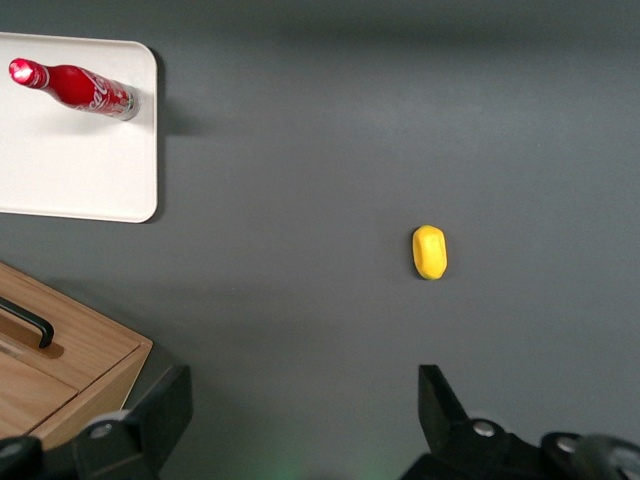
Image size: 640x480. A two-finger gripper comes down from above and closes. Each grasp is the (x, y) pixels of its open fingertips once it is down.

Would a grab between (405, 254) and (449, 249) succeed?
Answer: Yes

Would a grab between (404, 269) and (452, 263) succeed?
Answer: Yes

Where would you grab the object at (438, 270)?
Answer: [[406, 254], [448, 248]]

